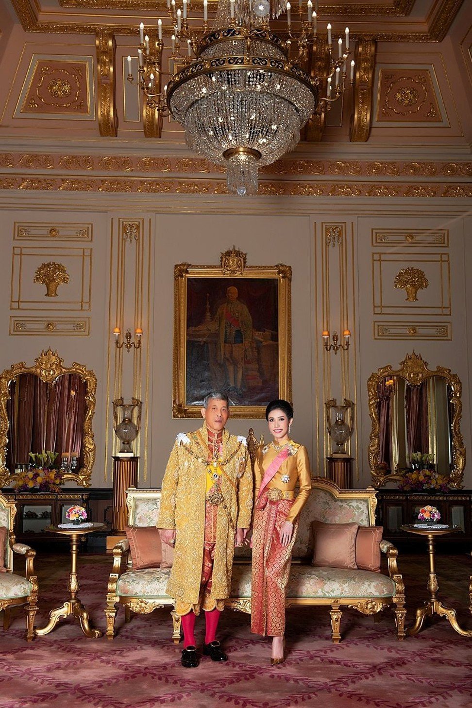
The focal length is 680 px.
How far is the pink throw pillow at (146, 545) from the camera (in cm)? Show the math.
Endpoints: (143, 527), (143, 568)
Real size ~ 30.8 cm
Size in the image = 568 - 527 = 41 px
Distance = focal length * real size / size in the image = 680 * 30.8 / 41 = 510.8 cm
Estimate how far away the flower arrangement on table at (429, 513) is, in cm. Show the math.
Endpoints: (417, 515), (440, 515)
Real size ~ 17.7 cm
Size in the image = 440 - 417 = 23 px
Distance = focal length * real size / size in the image = 680 * 17.7 / 23 = 523.3 cm
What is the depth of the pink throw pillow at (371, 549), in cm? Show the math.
Endpoints: (370, 526), (367, 570)
Real size ~ 33.2 cm
Size in the image = sqrt((370 - 367)**2 + (570 - 526)**2) = 44 px
Distance = focal length * real size / size in the image = 680 * 33.2 / 44 = 513.1 cm
